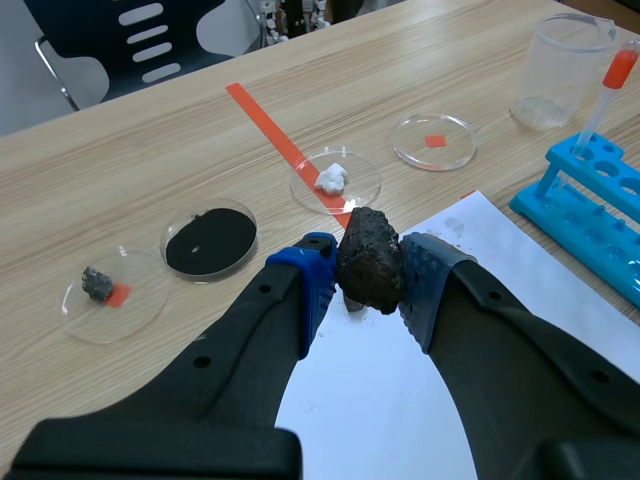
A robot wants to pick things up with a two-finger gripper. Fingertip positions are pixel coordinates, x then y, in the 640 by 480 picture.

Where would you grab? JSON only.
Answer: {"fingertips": [[314, 174], [354, 191]]}

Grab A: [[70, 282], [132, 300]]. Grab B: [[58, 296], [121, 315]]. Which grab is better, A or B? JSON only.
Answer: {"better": "A", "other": "slips"}

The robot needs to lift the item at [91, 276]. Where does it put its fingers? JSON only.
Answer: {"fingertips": [[79, 306], [122, 273]]}

